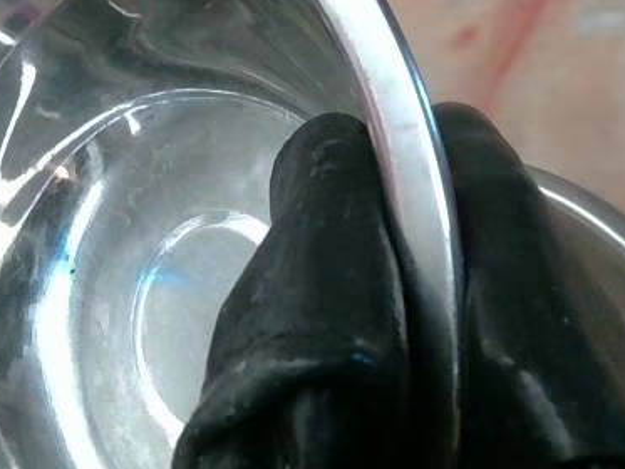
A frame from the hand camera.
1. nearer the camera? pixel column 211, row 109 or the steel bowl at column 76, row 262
Pixel column 211, row 109.
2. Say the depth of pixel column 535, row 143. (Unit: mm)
~215 millimetres.
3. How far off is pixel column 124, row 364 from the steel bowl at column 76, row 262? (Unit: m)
~0.024 metres.
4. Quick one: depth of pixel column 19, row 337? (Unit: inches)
~6.0 inches.
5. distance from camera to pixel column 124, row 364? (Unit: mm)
~143 millimetres.
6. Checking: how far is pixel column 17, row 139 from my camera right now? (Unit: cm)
~14.5 centimetres.
